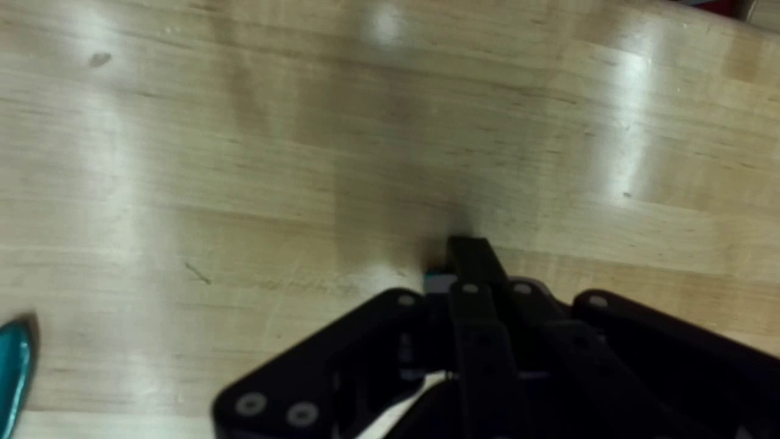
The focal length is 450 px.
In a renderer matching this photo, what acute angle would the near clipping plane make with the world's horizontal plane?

18 degrees

